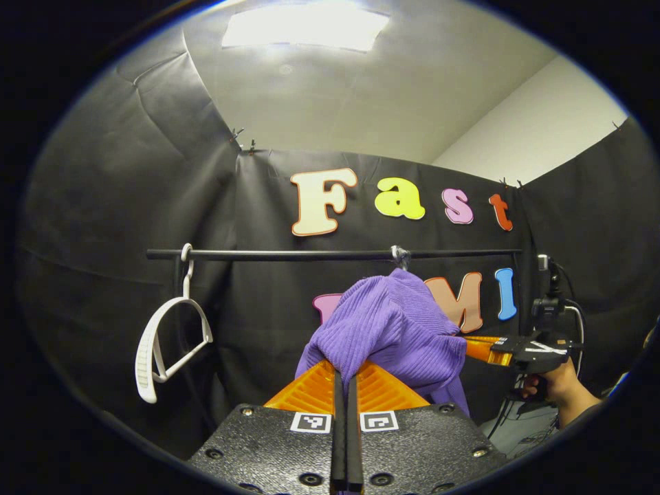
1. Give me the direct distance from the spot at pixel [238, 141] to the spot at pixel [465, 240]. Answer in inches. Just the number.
44.0
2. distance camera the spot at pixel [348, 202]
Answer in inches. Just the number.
31.5
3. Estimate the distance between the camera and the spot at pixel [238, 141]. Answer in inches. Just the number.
31.8
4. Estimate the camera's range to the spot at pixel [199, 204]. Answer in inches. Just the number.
20.6
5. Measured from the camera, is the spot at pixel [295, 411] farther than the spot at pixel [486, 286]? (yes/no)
no
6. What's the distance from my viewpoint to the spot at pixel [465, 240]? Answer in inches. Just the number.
32.8
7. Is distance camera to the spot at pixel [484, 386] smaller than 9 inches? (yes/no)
no
